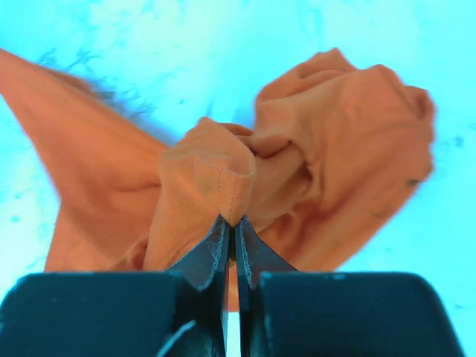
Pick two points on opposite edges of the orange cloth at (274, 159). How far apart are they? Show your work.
Physical size ≈ 35.9 cm
Edge pixels: (43, 161), (431, 159)
Size in the image = √((431 − 43)² + (161 − 159)²) = 388 px
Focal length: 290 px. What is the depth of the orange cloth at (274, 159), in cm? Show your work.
Depth = focal length × physical size / size in the image = 290 × 35.9 / 388 = 26.8 cm
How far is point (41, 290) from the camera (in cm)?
3.3
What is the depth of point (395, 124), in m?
0.244
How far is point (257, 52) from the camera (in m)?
0.291
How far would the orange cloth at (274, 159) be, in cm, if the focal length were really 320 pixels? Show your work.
Depth = focal length × physical size / size in the image = 320 × 35.9 / 388 = 29.6 cm
